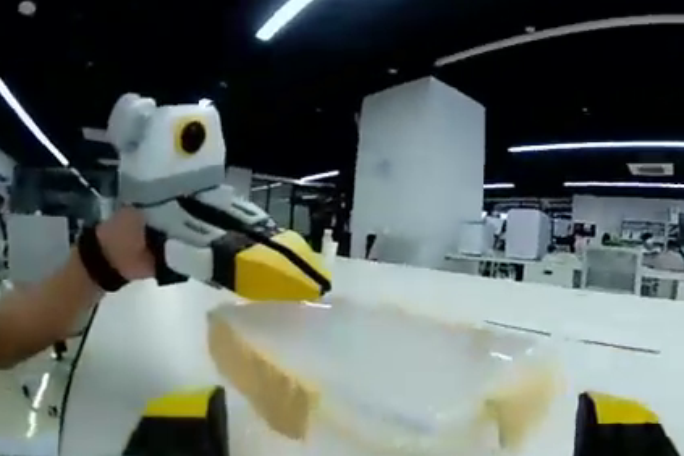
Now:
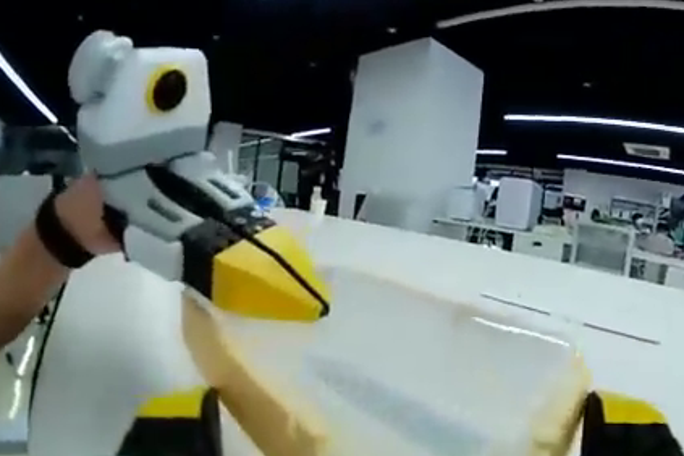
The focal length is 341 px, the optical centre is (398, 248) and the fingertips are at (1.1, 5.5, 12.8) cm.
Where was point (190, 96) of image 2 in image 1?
[208, 141]
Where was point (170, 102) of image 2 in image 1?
[193, 146]
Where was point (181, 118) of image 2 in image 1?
[203, 159]
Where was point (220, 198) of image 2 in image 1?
[241, 216]
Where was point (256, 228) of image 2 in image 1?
[271, 233]
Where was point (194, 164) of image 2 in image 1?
[217, 194]
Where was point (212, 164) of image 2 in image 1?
[232, 193]
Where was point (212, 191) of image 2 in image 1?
[234, 212]
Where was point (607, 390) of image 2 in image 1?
[599, 392]
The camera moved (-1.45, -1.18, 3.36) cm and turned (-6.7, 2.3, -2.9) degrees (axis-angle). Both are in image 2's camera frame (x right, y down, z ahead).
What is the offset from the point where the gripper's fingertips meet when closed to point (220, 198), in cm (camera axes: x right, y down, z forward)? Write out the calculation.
In image 1: (241, 216)
Lens distortion: too large to triangulate
Depth: about 15.6 cm
Right of the camera: about -9.1 cm
Down from the camera: about -2.6 cm
From the fingertips = (right, down, depth) - fingertips = (-9.1, -2.6, 15.6) - (1.1, 5.5, 12.8) = (-10.2, -8.1, 2.8) cm
Between the fingers? no
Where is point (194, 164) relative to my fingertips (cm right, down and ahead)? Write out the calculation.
In image 1: (217, 194)
Lens distortion: too large to triangulate
Depth: about 16.8 cm
Right of the camera: about -11.8 cm
Down from the camera: about -4.9 cm
From the fingertips = (right, down, depth) - fingertips = (-11.8, -4.9, 16.8) - (1.1, 5.5, 12.8) = (-12.9, -10.4, 4.0) cm
Between the fingers? no
